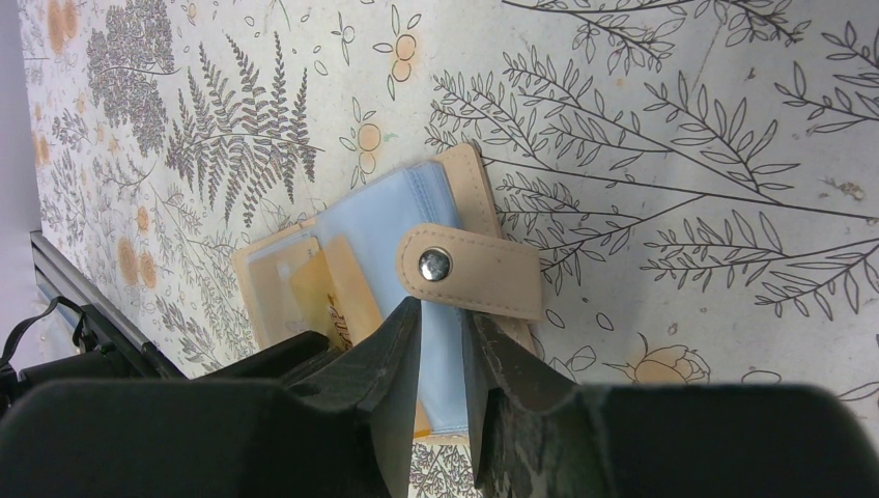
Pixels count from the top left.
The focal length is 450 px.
- the wallet left-right offset from the gripper axis: 0.8 cm to the left
- forward TCP travel left to the wallet: 2.9 cm
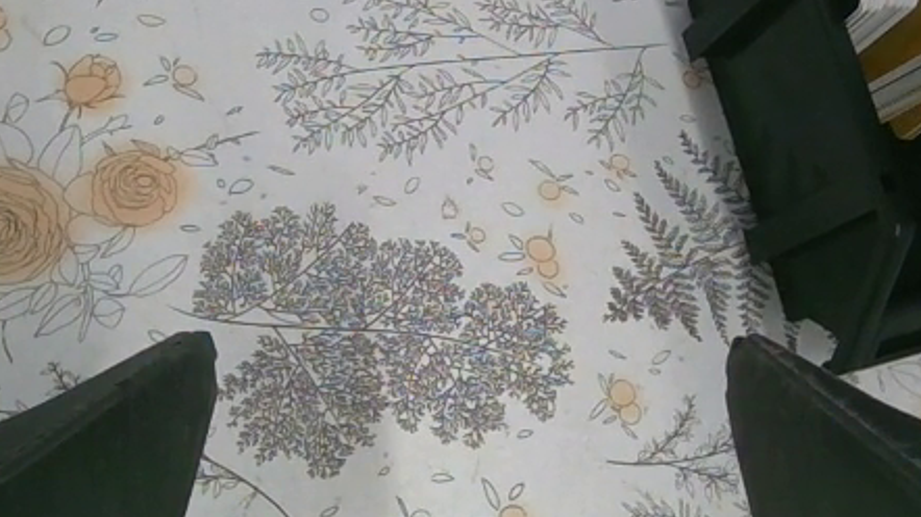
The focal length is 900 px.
- the card holder at pixel <882, 261> left-right offset from the gripper axis: 13.5 cm to the right
- forward TCP travel left to the card holder at pixel <882, 261>: 10.5 cm
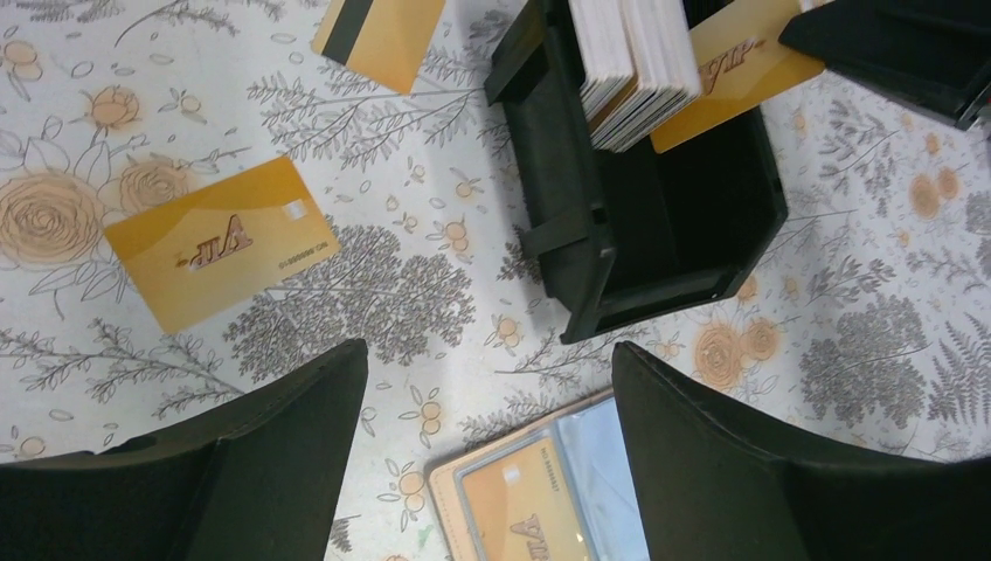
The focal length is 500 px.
- the gold card at pixel <217, 244> left-right offset from the gripper axis: 12.8 cm to the left
- forward TCP travel left to the gold card at pixel <217, 244>: 8.1 cm
